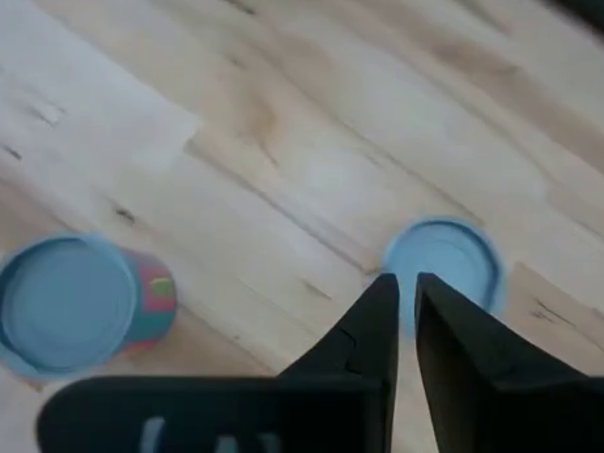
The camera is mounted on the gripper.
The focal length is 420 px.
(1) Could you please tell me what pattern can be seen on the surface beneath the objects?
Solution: Wood grain with darker knots
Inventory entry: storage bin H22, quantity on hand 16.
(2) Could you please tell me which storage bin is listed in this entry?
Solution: The storage bin listed is H22.
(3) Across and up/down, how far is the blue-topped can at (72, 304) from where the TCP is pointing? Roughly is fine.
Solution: Left: 140 millimeters, then down: 44 millimeters.
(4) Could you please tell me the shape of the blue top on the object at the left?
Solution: The blue top is round.
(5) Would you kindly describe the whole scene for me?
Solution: The view looks down on a light wooden surface with two round, blue-topped objects, one at the lower left and one right of centre. The one on the left has a colourful side showing, and a pale, sheet-like patch lies at the upper left. Dark gripper parts cover much of the bottom edge, and the image is somewhat blurry.
